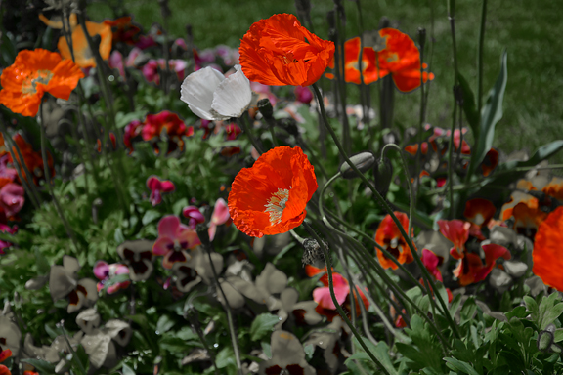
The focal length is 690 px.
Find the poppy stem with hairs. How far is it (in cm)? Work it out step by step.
Pixel: (384, 206)
Edge pixels: (312, 85), (458, 337)
Apparent size = sqrt((458 - 312)^2 + (337 - 85)^2) = 291 px
True size ≈ 18.4 cm
Depth = focal length * true size / apparent size = 690 * 18.4 / 291 = 43.6 cm
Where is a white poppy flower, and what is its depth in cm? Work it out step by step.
Pixel: (217, 94)
Edge pixels: (180, 92), (253, 96)
Apparent size = sqrt((253 - 180)^2 + (96 - 92)^2) = 73 px
True size ≈ 4.8 cm
Depth = focal length * true size / apparent size = 690 * 4.8 / 73 = 45.4 cm
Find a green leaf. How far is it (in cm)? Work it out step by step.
Pixel: (491, 114)
Edge pixels: (474, 169), (505, 51)
Apparent size = sqrt((505 - 474)^2 + (169 - 51)^2) = 122 px
True size ≈ 12.0 cm
Depth = focal length * true size / apparent size = 690 * 12.0 / 122 = 67.9 cm
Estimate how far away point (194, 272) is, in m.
0.631
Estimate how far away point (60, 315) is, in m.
0.662
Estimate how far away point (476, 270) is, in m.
0.595
